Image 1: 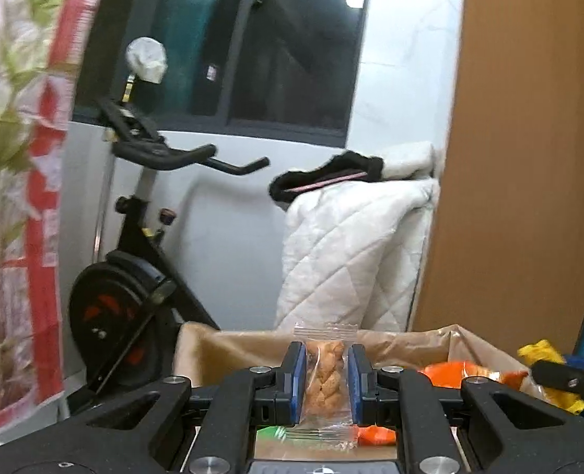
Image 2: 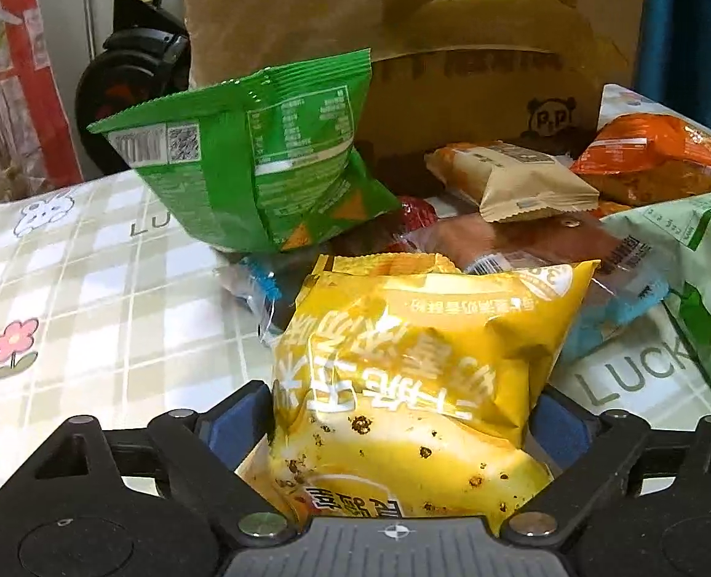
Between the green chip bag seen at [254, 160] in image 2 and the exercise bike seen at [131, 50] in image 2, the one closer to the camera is the green chip bag.
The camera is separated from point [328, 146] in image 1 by 124 centimeters.
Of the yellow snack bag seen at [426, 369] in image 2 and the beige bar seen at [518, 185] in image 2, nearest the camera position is the yellow snack bag.
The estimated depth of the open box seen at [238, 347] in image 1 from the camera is 35 centimeters.
